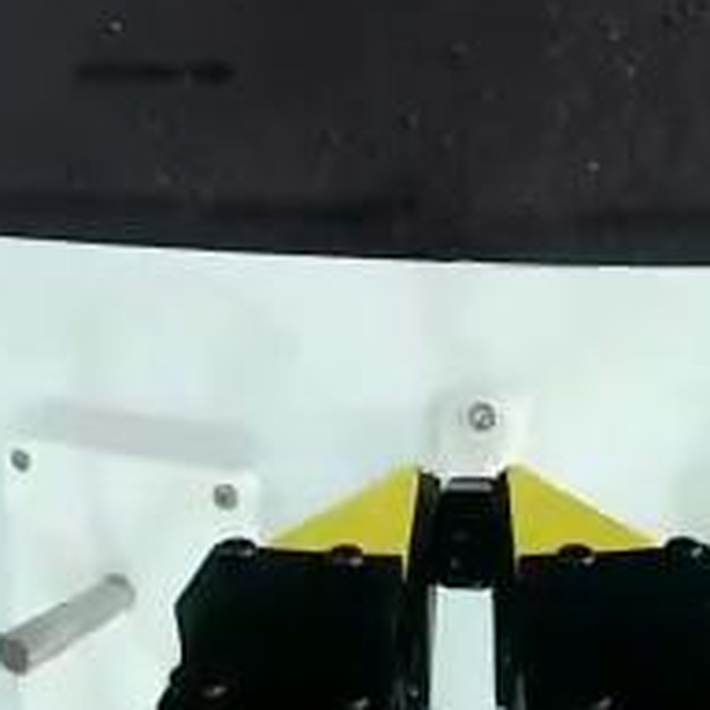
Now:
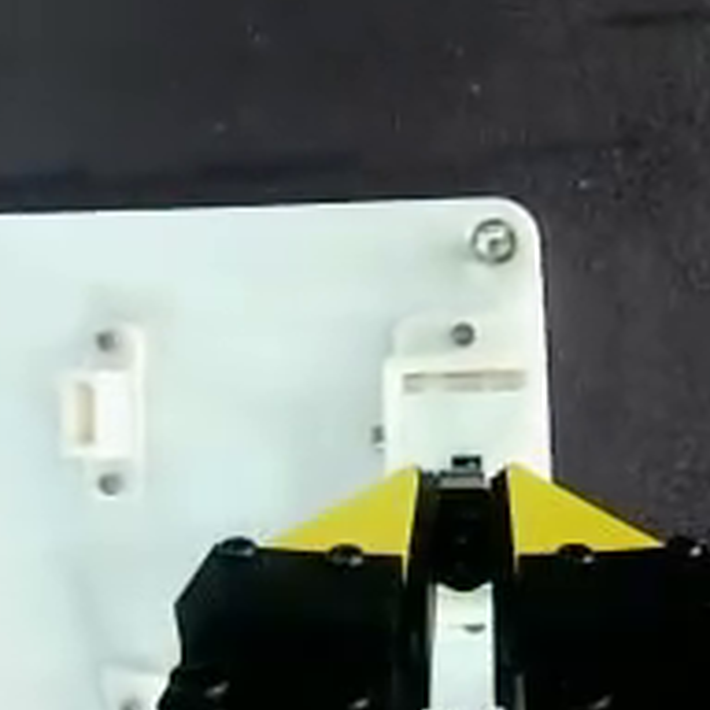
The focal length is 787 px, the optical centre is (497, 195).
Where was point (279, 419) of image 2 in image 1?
[672, 494]
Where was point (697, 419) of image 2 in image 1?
out of view
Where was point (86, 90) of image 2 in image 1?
[411, 105]
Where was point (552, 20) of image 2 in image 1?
out of view
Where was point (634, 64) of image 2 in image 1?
out of view
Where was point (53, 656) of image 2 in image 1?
out of view
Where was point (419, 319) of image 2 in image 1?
out of view
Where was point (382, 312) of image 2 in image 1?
out of view
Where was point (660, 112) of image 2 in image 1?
out of view
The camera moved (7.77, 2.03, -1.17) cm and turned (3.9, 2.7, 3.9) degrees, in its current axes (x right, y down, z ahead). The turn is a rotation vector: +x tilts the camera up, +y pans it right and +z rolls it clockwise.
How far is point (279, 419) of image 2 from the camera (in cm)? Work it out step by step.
Same point in image 1: (672, 494)
Lens distortion: too large to triangulate
Estimated depth ≈ 15.4 cm
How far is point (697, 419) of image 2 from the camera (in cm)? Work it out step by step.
Same point in image 1: out of view, so can't triangulate
Estimated depth ≈ 16.4 cm
